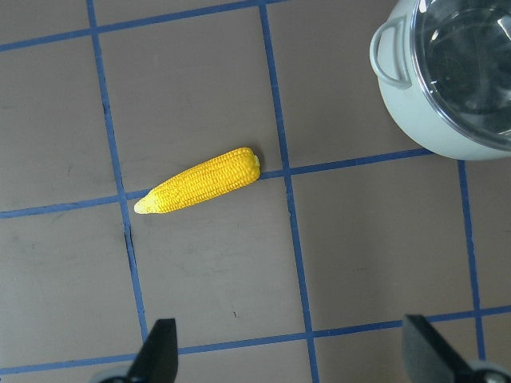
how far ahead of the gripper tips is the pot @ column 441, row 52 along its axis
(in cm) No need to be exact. I'd say 31 centimeters.
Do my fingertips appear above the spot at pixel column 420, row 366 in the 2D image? Yes.
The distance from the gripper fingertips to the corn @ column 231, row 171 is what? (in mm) 334 millimeters away.
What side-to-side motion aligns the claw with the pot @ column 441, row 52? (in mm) Approximately 211 millimeters right.
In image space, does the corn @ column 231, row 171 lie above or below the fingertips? The corn @ column 231, row 171 appears above the fingertips in the frame.
